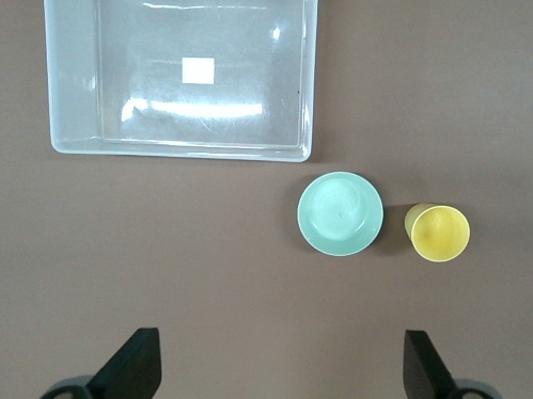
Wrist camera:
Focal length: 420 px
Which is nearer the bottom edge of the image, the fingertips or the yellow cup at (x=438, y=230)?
The fingertips
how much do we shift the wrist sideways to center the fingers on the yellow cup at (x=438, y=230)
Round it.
Right by 19 cm
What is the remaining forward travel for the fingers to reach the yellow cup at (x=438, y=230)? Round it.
40 cm
